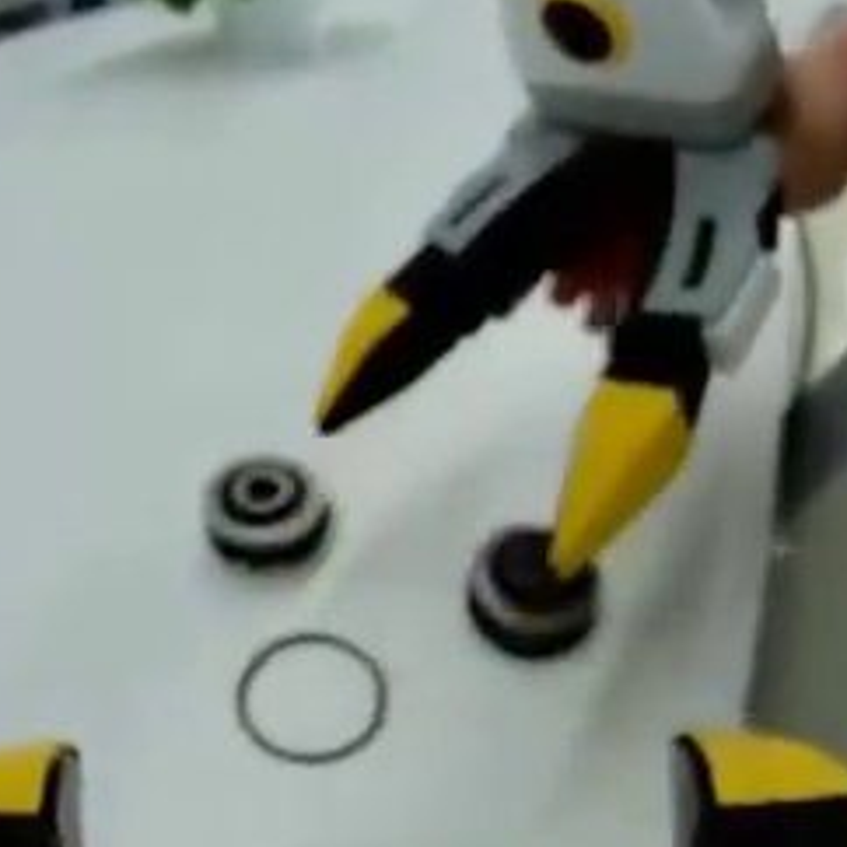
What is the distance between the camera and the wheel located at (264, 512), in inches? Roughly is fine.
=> about 10 inches
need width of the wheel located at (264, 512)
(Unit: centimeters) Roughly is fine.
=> about 4 centimeters
